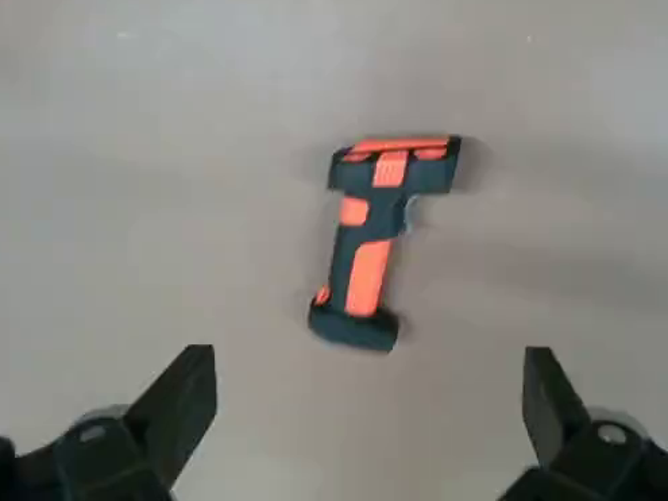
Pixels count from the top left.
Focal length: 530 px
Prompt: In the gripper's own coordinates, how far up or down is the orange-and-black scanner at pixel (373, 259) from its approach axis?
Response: 4.8 centimetres down

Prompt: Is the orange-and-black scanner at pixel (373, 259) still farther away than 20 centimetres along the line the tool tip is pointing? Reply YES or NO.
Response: YES

